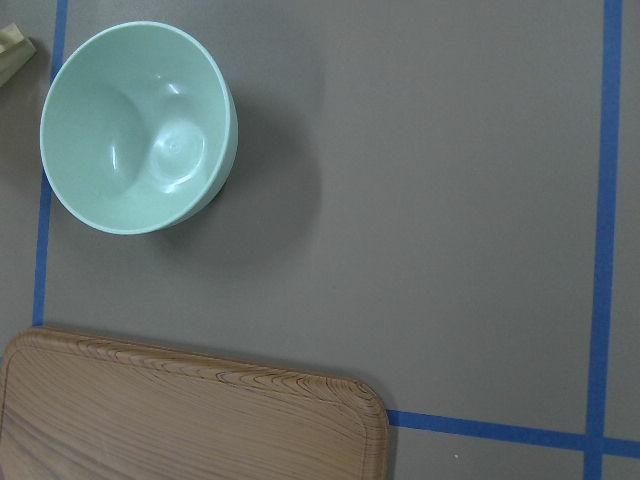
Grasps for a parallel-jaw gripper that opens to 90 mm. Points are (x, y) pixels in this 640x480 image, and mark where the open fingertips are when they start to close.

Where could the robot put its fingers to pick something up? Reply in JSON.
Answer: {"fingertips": [[169, 135], [229, 25]]}

